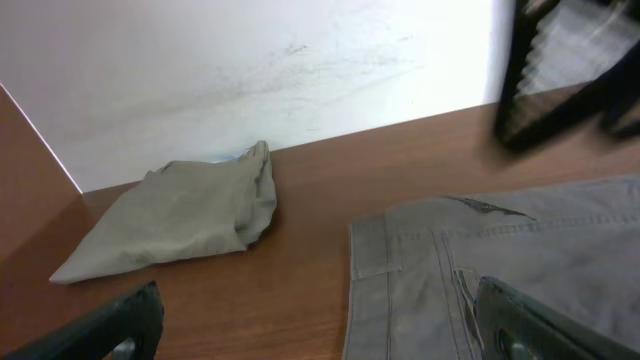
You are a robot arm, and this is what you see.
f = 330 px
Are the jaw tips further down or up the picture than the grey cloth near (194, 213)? down
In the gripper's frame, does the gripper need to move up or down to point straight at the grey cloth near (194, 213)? down
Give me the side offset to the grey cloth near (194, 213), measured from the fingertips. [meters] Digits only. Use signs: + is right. -0.180
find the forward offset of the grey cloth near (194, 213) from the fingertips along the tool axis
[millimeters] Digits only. 320
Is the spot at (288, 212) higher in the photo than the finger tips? yes
